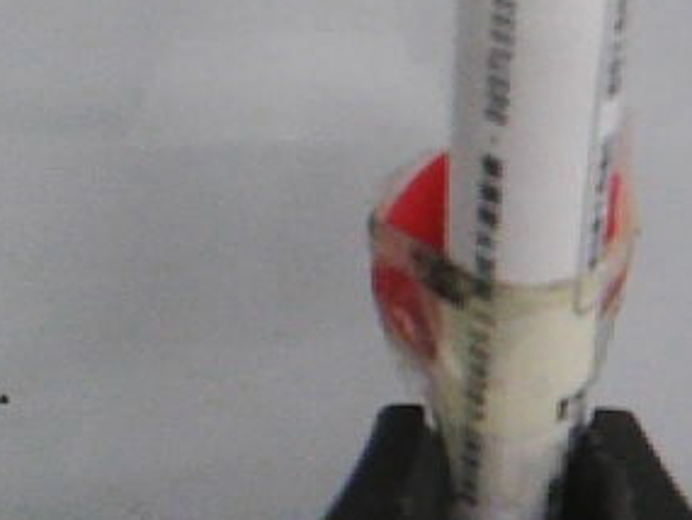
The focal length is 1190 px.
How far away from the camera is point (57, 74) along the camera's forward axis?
15.9 cm

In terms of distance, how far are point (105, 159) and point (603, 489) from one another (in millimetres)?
95

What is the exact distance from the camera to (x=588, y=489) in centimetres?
9.7

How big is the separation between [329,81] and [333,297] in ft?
0.120

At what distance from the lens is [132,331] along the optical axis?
18.6 cm

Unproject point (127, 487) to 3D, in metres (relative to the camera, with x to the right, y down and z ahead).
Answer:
(-0.035, 0.036, 0.206)

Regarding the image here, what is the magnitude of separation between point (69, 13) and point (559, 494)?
8.6 cm

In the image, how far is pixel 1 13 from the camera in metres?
0.155

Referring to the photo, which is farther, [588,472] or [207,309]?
[207,309]

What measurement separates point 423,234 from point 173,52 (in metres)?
0.060

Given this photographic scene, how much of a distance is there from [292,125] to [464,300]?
0.219 feet

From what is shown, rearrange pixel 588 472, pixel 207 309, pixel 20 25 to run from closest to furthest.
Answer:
pixel 588 472, pixel 20 25, pixel 207 309

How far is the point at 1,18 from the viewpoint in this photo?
15.5 cm

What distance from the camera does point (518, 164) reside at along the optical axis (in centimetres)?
9.0

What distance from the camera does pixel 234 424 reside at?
0.644 ft

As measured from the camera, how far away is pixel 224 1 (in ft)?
0.495

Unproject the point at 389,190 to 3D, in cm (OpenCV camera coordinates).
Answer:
(0.4, -0.7, 11.8)

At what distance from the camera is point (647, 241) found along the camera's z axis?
0.556 ft

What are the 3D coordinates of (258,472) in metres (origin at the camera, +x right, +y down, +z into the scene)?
(-0.014, 0.034, 0.203)

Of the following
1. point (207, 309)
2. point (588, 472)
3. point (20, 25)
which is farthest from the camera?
point (207, 309)

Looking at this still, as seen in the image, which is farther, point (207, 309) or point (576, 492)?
point (207, 309)

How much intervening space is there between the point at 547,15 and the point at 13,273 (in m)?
0.117
